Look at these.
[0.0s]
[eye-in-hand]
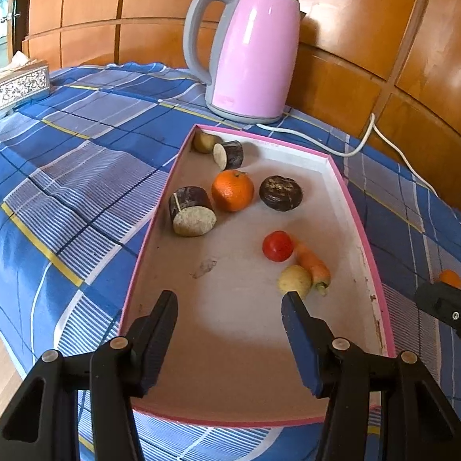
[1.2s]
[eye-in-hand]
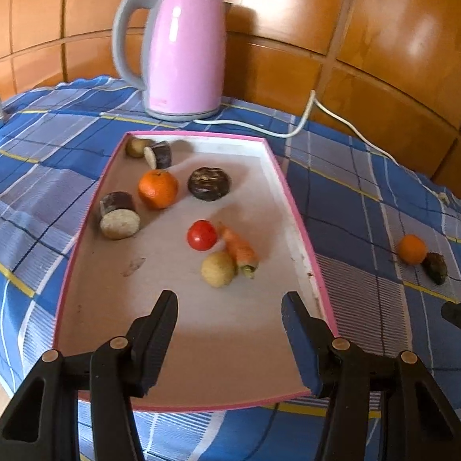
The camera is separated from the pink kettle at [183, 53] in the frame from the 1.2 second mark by 29.1 cm.
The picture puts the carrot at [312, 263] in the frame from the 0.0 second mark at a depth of 18.6 cm.
